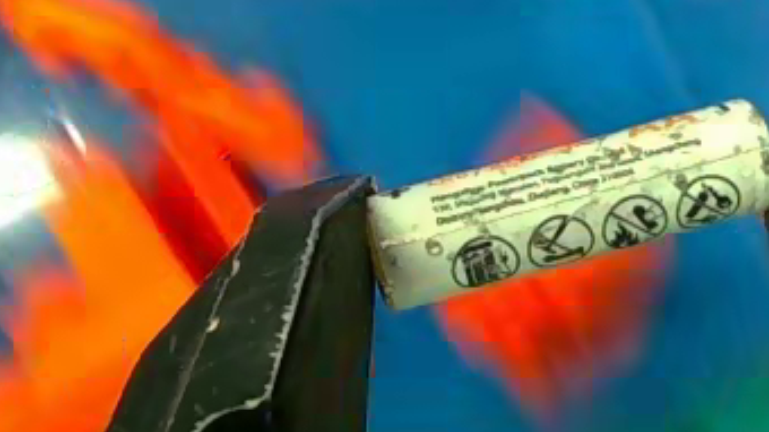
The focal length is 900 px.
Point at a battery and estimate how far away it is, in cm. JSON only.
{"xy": [688, 173], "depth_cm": 10.1}
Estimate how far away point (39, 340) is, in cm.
16.3
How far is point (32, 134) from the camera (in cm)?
17.3
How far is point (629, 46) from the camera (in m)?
0.200
